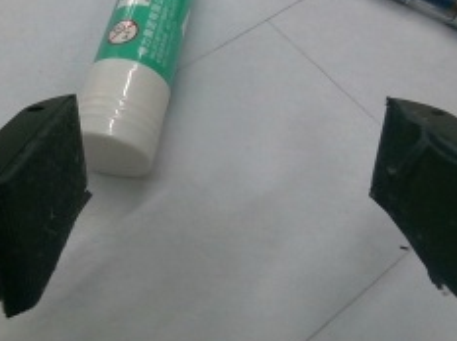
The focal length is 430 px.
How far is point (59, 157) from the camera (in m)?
0.09
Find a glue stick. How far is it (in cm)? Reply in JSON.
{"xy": [124, 95], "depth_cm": 11.8}
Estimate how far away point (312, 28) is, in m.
0.16
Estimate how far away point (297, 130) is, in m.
0.14
